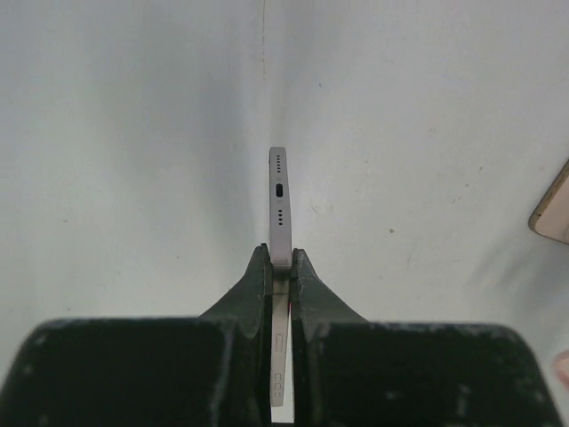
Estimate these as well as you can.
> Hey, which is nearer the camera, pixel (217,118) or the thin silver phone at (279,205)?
the thin silver phone at (279,205)
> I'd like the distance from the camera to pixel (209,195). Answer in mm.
around 265mm
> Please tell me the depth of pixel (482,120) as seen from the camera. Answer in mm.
around 265mm
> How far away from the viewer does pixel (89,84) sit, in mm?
around 224mm
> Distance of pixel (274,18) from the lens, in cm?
around 22.1cm
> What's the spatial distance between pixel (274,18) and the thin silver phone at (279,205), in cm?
around 14.4cm
